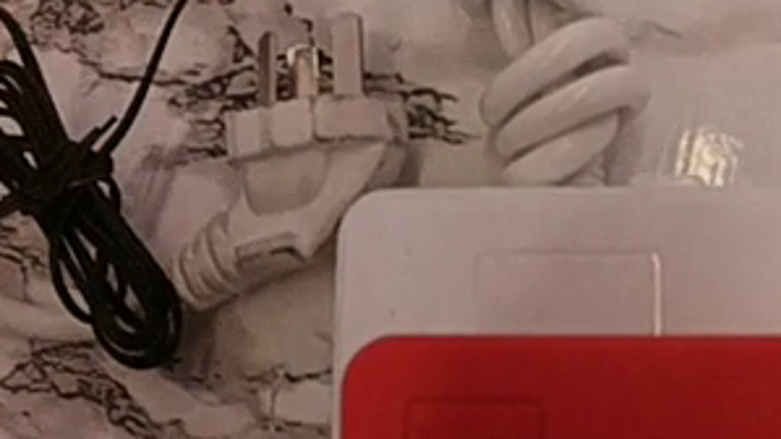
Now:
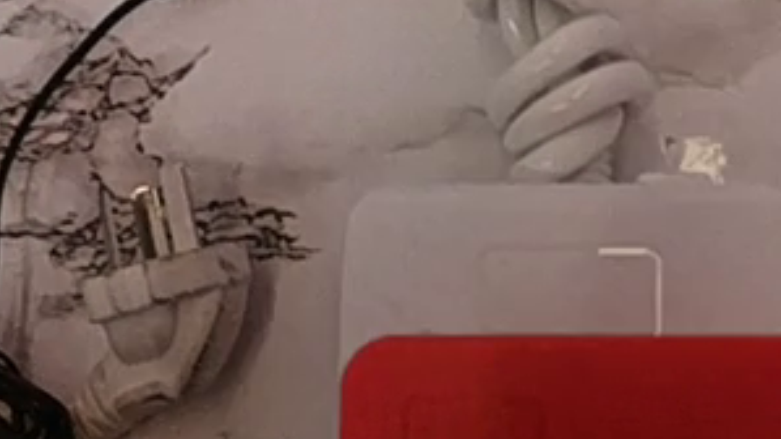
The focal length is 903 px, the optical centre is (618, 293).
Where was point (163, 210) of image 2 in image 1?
[318, 66]
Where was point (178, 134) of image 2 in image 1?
[334, 0]
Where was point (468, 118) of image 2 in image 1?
[650, 34]
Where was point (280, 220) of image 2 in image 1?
[439, 102]
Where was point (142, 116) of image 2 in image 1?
out of view
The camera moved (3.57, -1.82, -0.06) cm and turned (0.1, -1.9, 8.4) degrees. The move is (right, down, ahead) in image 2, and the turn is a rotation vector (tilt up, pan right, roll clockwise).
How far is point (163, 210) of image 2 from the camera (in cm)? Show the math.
Same point in image 1: (318, 66)
Lens distortion: too large to triangulate
Depth by eye ≈ 16.3 cm
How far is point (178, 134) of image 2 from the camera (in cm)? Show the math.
Same point in image 1: (334, 0)
Lens distortion: too large to triangulate
Depth by eye ≈ 18.8 cm
